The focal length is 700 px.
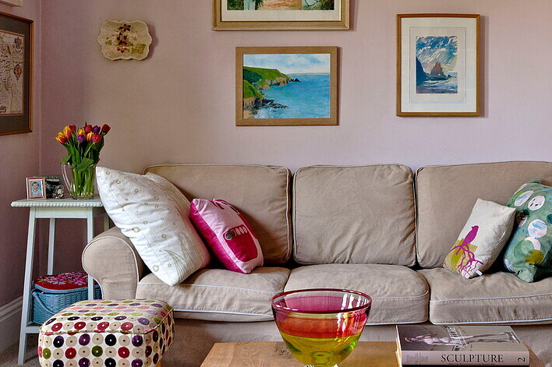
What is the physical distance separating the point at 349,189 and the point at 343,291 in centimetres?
147

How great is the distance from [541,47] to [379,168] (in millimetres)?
1109

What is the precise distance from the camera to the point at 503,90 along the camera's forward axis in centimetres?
365

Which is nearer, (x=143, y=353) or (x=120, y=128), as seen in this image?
(x=143, y=353)

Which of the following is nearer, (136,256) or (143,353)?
(143,353)

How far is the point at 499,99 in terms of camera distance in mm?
3659

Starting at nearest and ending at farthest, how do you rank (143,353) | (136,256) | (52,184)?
(143,353) → (136,256) → (52,184)

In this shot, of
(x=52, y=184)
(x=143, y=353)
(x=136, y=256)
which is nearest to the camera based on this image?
(x=143, y=353)

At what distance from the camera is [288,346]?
184cm

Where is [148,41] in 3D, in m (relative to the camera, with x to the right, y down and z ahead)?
(-0.67, -0.75, 3.69)

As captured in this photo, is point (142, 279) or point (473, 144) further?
point (473, 144)

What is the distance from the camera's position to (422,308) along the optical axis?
2.78m

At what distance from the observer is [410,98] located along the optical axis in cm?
366

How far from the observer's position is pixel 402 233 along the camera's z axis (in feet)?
11.0

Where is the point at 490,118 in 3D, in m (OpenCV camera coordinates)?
(1.14, -0.34, 3.67)

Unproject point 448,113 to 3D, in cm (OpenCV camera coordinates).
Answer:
(91, -37, 366)

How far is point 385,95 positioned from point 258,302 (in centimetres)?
145

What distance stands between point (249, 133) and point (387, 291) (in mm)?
1303

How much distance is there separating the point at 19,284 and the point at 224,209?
1.25m

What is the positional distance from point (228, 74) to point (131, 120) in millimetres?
574

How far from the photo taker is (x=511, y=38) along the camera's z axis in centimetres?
363

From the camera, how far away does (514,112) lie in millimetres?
3663

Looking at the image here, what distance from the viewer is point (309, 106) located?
3.69 m
